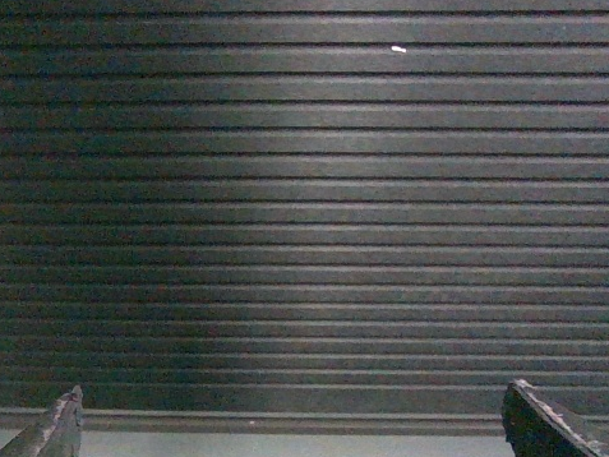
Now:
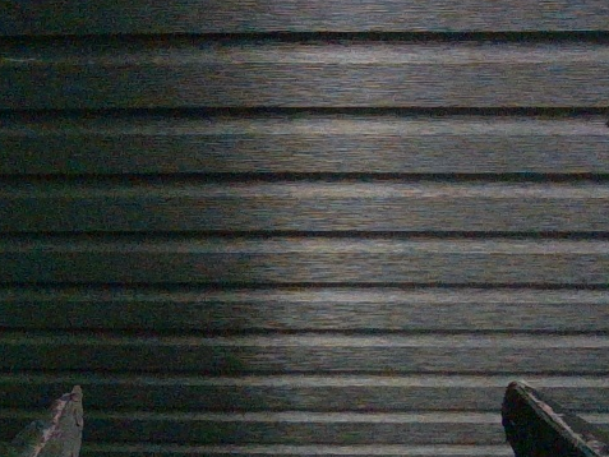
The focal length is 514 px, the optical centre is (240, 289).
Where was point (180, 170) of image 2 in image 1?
[200, 99]
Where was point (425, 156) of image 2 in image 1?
[319, 89]
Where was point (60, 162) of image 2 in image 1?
[141, 96]
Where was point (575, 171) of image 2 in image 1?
[392, 96]
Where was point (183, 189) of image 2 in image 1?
[201, 109]
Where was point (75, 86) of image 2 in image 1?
[150, 57]
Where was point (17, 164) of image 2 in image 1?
[119, 97]
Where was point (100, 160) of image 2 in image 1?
[161, 94]
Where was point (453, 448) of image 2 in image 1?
[354, 265]
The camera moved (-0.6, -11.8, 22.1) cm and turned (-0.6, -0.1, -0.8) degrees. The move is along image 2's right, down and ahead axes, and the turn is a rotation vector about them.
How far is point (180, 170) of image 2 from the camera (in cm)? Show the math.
Same point in image 1: (200, 99)
Lens distortion: small
Without the rotation = (200, 99) rotated by (0.6, 0.1, 0.8) degrees = (203, 92)
Shift in y = 92 - 170 = -78 px
Pixels from centre = 92 - 289 = -197 px
Depth = (focal length * move down - pixels from centre * move ahead) / shift = (514 * (-11.8) - (-197) * 22.1) / (-78) = (-6065.2 - (-4353.7)) / (-78) = -1711.5 / (-78) = 21.9 cm
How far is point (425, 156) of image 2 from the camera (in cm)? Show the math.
Same point in image 1: (319, 89)
Lens distortion: small
Without the rotation = (319, 89) rotated by (0.6, 0.1, 0.8) degrees = (323, 84)
Shift in x = 323 - 425 = -102 px
Pixels from centre = 323 - 240 = 83 px
Depth = (focal length * move right - pixels from centre * move ahead) / shift = (514 * (-0.6) - 83 * 22.1) / (-102) = (-308.4 - 1834.3) / (-102) = -2142.7 / (-102) = 21.0 cm
